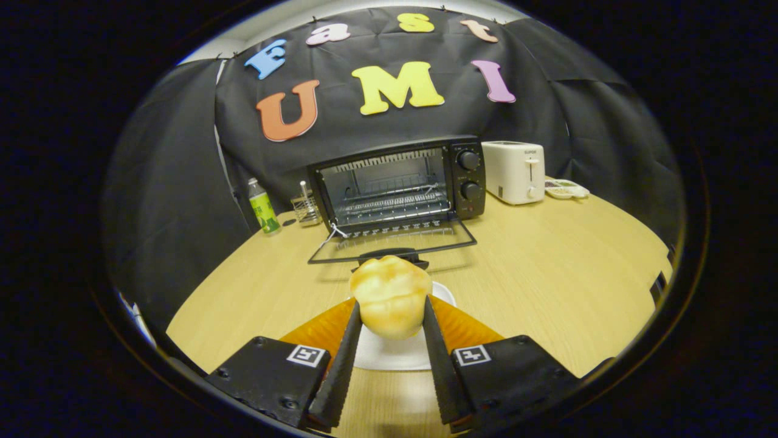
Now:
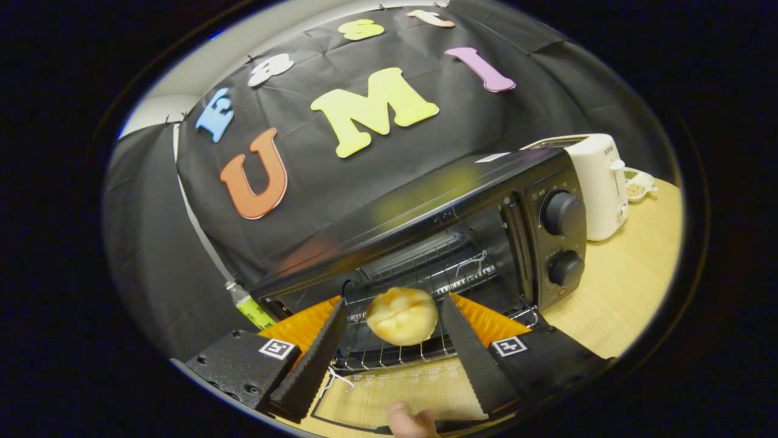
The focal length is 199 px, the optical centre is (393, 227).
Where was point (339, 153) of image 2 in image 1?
[362, 111]
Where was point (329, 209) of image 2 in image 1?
[341, 147]
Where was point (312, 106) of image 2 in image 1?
[353, 73]
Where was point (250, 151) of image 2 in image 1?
[292, 92]
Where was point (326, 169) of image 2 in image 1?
[348, 119]
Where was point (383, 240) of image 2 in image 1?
[394, 148]
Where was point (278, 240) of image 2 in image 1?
[290, 162]
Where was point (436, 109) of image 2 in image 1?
[442, 101]
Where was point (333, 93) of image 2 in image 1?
[372, 68]
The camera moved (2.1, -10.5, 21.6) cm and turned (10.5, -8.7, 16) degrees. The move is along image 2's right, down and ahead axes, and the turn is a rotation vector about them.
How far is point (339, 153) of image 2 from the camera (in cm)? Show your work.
Match in image 1: (362, 111)
Lens distortion: too large to triangulate
Estimated depth ≈ 52.6 cm
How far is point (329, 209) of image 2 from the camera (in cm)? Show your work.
Match in image 1: (341, 147)
Lens distortion: too large to triangulate
Estimated depth ≈ 54.8 cm
